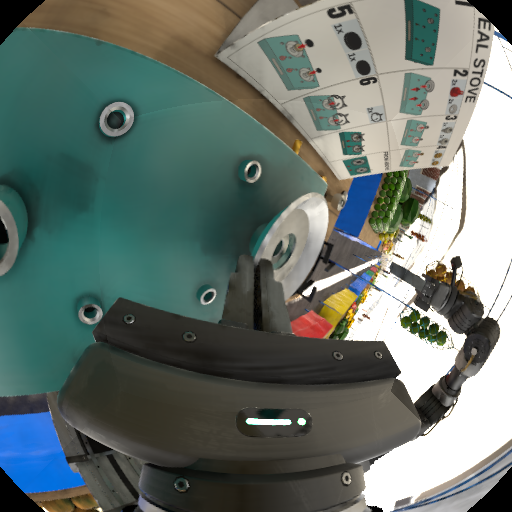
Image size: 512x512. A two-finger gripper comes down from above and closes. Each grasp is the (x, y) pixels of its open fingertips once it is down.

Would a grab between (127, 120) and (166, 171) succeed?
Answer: No

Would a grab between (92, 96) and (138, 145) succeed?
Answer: Yes

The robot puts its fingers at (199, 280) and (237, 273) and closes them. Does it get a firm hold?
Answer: No

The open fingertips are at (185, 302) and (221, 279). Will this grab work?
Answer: Yes

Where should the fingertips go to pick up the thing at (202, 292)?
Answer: [[190, 307], [218, 278]]

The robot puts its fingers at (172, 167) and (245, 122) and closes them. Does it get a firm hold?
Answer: No

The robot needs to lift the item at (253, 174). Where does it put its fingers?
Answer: [[241, 193], [254, 147]]

